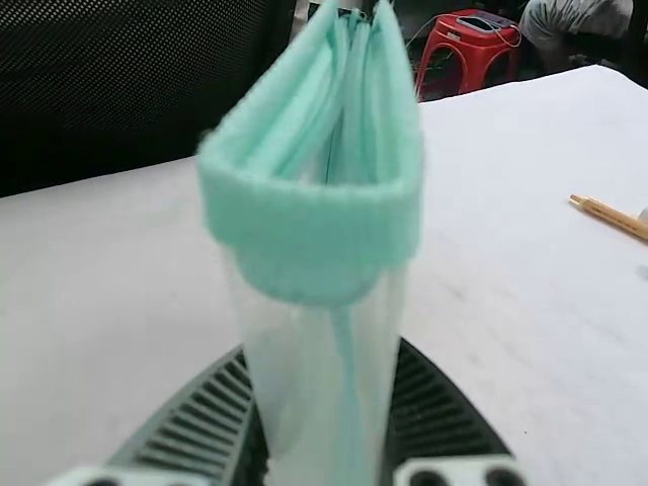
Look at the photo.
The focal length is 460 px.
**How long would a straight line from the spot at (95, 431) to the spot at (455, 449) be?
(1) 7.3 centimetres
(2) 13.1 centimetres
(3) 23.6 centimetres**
3

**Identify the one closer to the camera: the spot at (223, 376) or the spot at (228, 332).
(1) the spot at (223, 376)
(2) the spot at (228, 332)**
1

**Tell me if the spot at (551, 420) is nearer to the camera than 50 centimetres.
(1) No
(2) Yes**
2

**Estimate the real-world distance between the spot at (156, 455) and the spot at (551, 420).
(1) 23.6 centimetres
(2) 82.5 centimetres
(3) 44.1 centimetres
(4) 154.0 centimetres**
1

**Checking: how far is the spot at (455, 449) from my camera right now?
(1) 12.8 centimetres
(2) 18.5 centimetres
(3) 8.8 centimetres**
3

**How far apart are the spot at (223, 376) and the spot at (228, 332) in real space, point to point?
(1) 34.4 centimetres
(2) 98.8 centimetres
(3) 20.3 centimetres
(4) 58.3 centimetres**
3

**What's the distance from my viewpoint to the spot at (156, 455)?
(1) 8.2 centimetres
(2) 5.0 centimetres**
1

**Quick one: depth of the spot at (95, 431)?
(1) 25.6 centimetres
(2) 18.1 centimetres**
1

